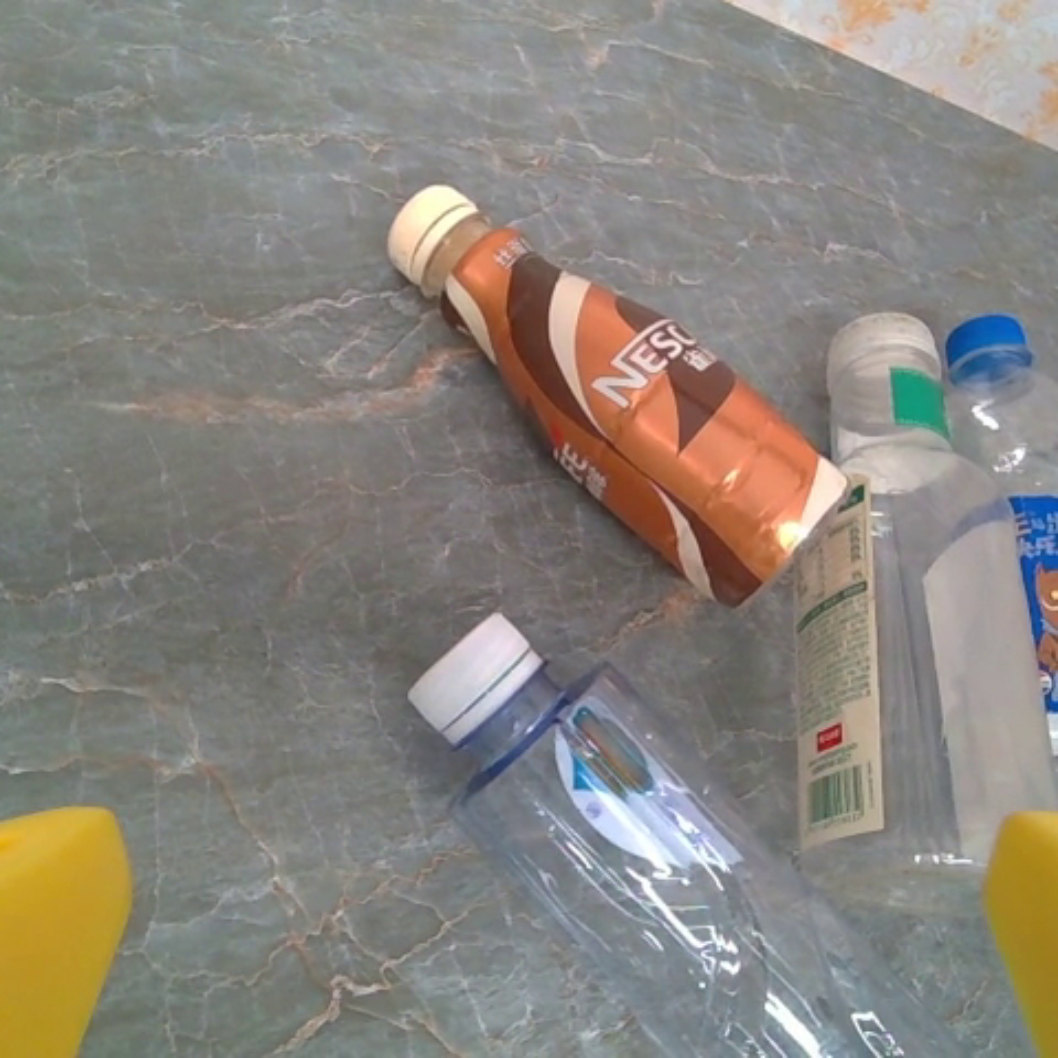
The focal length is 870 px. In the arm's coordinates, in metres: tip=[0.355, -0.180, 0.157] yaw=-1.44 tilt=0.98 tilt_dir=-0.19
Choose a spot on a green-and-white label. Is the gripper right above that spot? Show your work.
Green-and-white label: at (840, 662)
Spot straight below the gripper: (317, 907)
Gap right in the picture ≈ 0.137 m
Gap up in the picture ≈ 0.067 m
Picture right, in the arm's axes = (cos(yaw), sin(yaw)) = (cos(-1.44), sin(-1.44)) = (0.130, -0.991)
Picture up, in the arm's axes = (-sin(yaw), cos(yaw)) = (0.991, 0.130)
Move = gap right * picture right + gap up * picture up = 0.137 * (0.130, -0.991) + 0.067 * (0.991, 0.130) = (0.084, -0.127) m
Goal = tip + move = (0.355, -0.180) + (0.084, -0.127) = (0.439, -0.307) m
Length of the move = sqrt(0.084^2 + (-0.127)^2) = 0.152 m
Lined up (within 0.02 m)? 0.152 >= 0.02, so no
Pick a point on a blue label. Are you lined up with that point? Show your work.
Blue label: at (1052, 596)
Spot straight below the gripper: (317, 907)
Gap right in the picture ≈ 0.218 m
Gap up in the picture ≈ 0.095 m
Picture right, in the arm's axes = (cos(yaw), sin(yaw)) = (cos(-1.44), sin(-1.44)) = (0.130, -0.991)
Picture up, in the arm's axes = (-sin(yaw), cos(yaw)) = (0.991, 0.130)
Move = gap right * picture right + gap up * picture up = 0.218 * (0.130, -0.991) + 0.095 * (0.991, 0.130) = (0.122, -0.204) m
Goal = tip + move = (0.355, -0.180) + (0.122, -0.204) = (0.477, -0.384) m
Length of the move = sqrt(0.122^2 + (-0.204)^2) = 0.238 m
Lined up (within 0.02 m)? 0.238 >= 0.02, so no
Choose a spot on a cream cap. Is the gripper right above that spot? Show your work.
Cream cap: at (433, 232)
Spot straight below the gripper: (317, 907)
Gap right in the picture ≈ 0.009 m
Gap up in the picture ≈ 0.196 m
Picture right, in the arm's axes = (cos(yaw), sin(yaw)) = (cos(-1.44), sin(-1.44)) = (0.130, -0.991)
Picture up, in the arm's axes = (-sin(yaw), cos(yaw)) = (0.991, 0.130)
Move = gap right * picture right + gap up * picture up = 0.009 * (0.130, -0.991) + 0.196 * (0.991, 0.130) = (0.195, 0.017) m
Goal = tip + move = (0.355, -0.180) + (0.195, 0.017) = (0.550, -0.163) m
Length of the move = sqrt(0.195^2 + 0.017^2) = 0.196 m
Lined up (within 0.02 m)? 0.196 >= 0.02, so no
